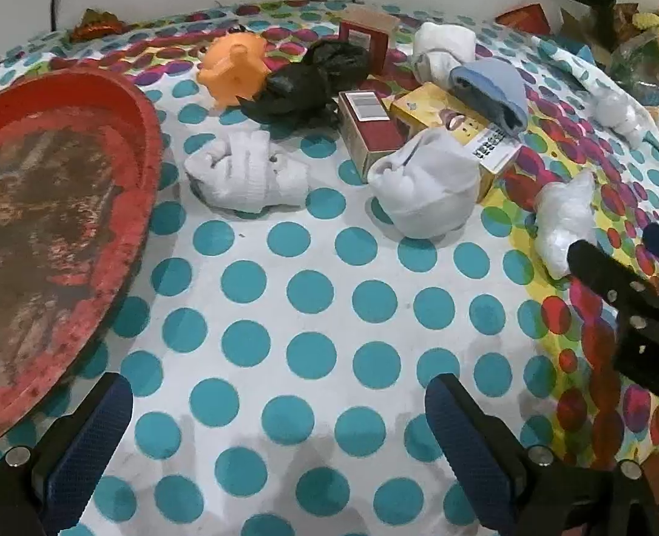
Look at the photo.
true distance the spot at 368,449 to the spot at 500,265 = 13 cm
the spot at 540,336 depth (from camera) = 20 cm
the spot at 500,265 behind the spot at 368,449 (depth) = 5 cm
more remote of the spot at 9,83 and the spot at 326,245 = The spot at 9,83
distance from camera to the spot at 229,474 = 15 cm
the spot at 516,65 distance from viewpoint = 34 cm
